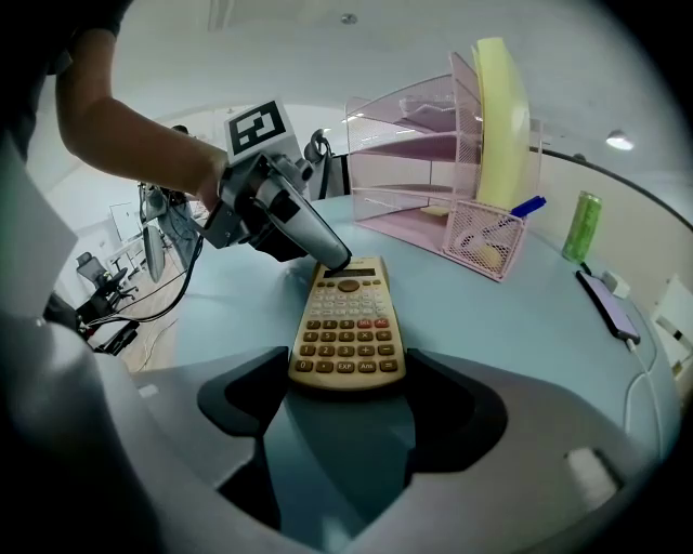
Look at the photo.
Looking through the camera, the spot at (246, 355) is about 0.069 m away.
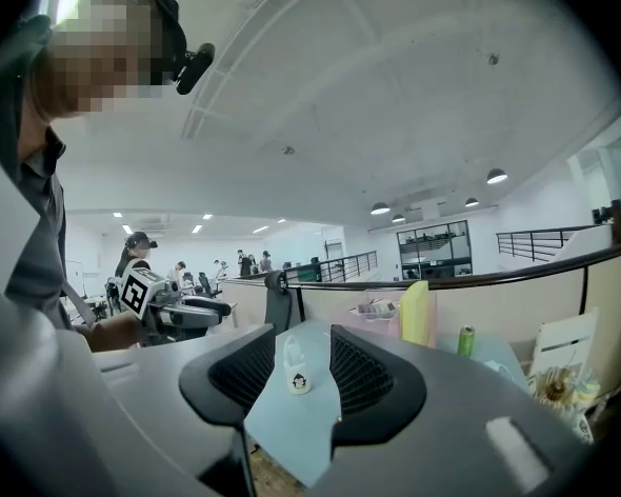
Looking through the camera, the spot at (333, 116) is about 2.407 m away.
